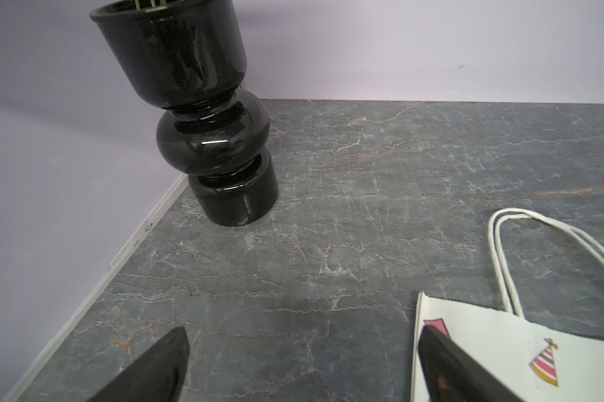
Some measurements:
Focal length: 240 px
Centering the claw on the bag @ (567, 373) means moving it 6.7 inches right and 2.6 inches down.
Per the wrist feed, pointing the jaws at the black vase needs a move up.
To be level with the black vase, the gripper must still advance 5.5 inches.
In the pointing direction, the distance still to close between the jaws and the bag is 1.0 inches.
